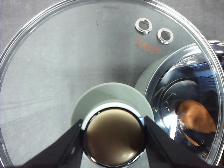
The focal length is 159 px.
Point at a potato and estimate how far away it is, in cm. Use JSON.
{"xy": [196, 117], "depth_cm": 31.8}
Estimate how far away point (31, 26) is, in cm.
14.7
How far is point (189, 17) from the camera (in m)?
0.412
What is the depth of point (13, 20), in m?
0.411
